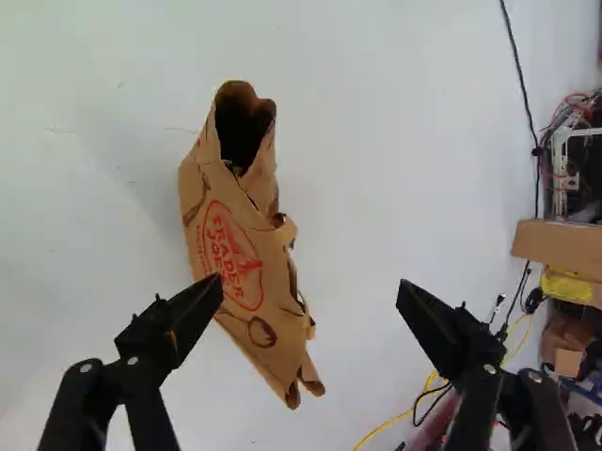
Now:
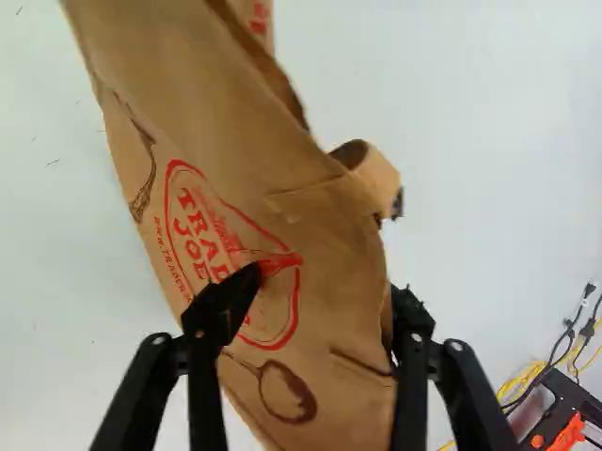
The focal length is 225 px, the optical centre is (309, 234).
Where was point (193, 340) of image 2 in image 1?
on the gripper
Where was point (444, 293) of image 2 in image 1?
[386, 293]
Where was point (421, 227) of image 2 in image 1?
[370, 244]
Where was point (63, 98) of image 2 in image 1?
[146, 145]
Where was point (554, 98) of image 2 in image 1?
[466, 160]
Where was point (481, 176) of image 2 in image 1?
[412, 211]
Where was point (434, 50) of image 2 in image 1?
[382, 129]
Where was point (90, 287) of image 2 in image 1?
[141, 270]
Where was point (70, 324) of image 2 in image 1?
[120, 296]
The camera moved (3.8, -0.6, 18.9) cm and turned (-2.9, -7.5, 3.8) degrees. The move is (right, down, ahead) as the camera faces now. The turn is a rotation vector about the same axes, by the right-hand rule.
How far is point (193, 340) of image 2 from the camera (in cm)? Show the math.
In image 1: it moves with the camera, so can't triangulate
Depth ~ 11.6 cm
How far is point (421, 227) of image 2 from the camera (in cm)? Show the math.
In image 1: (370, 244)
Lens distortion: small
With the camera's turn undone = (370, 244) rotated by (2.9, 7.5, -3.8) degrees = (403, 228)
Disparity in x = 403 - 421 = -18 px
Pixels from centre = 403 - 309 = 94 px
Depth = (focal length * move right - pixels from centre * move ahead) / disparity = (225 * 3.8 - 94 * 18.9) / (-18) = (855 - 1776.6) / (-18) = -921.6 / (-18) = 51.2 cm
